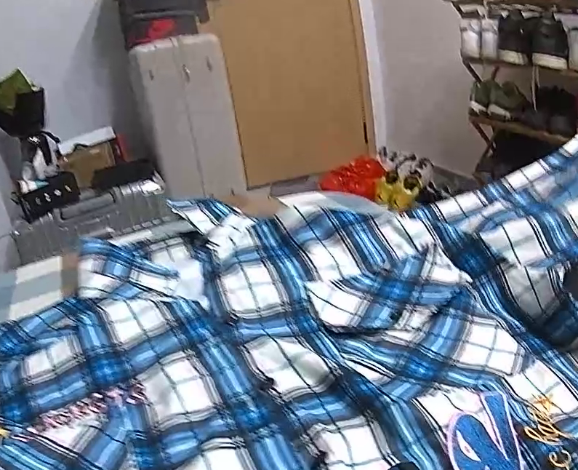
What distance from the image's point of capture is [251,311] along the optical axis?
0.377 m

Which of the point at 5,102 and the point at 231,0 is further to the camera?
the point at 231,0

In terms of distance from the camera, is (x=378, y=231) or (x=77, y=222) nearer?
(x=378, y=231)

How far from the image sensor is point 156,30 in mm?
1434

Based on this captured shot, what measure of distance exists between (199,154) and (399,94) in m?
1.174

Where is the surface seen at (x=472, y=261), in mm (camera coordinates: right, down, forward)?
(182, 17, 417)

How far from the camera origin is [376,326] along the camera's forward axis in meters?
0.369

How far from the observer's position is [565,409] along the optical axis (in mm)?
262

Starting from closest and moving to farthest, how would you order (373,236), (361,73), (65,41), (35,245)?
(373,236)
(35,245)
(65,41)
(361,73)

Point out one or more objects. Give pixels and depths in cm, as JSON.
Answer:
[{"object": "plaid shirt", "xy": [189, 425], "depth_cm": 25.8}]

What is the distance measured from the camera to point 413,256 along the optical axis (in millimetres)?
427

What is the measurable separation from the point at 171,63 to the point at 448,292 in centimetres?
126.6

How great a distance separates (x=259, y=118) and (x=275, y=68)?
0.859 feet

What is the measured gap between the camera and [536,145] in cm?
138.0

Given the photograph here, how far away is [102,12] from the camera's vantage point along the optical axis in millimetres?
1616

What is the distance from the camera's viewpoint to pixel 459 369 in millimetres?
310

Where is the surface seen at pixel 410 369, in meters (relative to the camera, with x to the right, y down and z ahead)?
(0.092, 0.093, 0.313)

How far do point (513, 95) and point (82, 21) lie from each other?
162.5 cm
